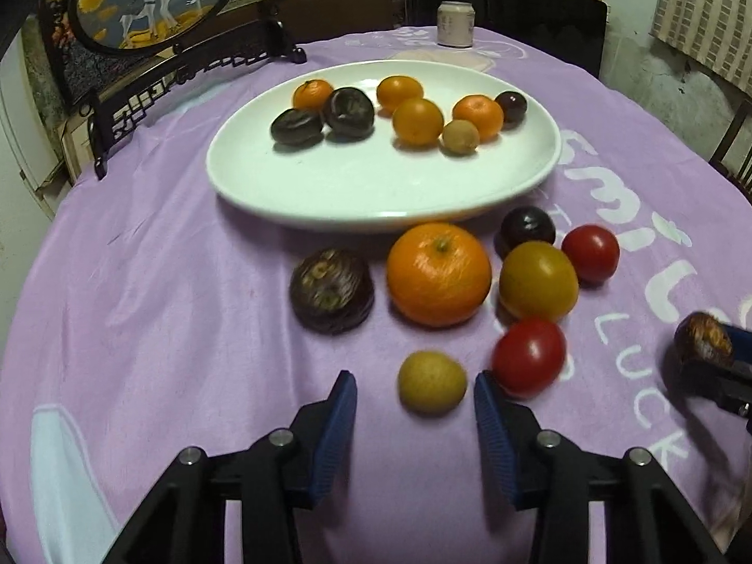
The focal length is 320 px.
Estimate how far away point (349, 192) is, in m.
0.18
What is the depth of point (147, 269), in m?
0.16
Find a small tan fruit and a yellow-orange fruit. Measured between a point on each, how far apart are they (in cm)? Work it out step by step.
Small tan fruit: pixel (432, 382), depth ~ 10.9 cm
Yellow-orange fruit: pixel (537, 280), depth ~ 12.0 cm
Gap in the image plane ~ 5.6 cm
Depth gap = 12.0 - 10.9 = 1.1 cm
Distance = sqrt(gap in the image plane**2 + depth gap**2) = sqrt(5.6**2 + 1.1**2) = 5.7 cm
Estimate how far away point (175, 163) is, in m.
0.23
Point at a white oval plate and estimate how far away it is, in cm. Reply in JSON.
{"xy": [363, 195], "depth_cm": 18.1}
